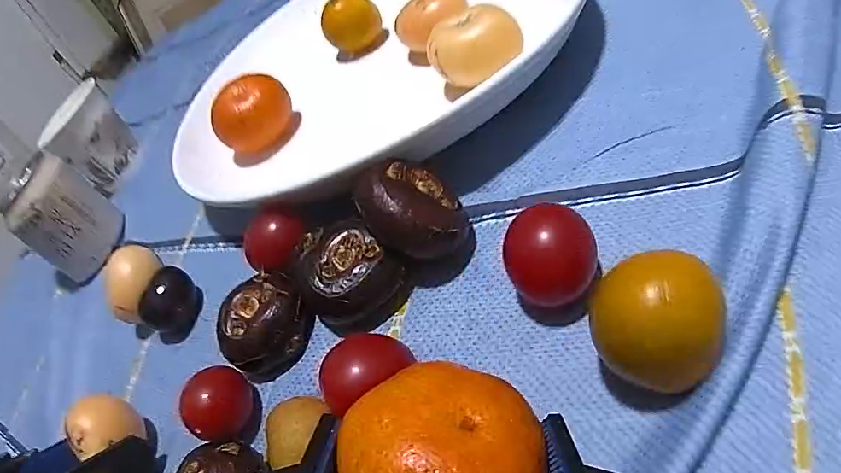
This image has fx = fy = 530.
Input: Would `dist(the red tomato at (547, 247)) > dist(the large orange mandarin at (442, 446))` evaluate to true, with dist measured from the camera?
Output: Yes
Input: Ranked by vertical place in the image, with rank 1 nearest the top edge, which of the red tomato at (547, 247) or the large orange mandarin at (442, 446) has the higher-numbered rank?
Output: The large orange mandarin
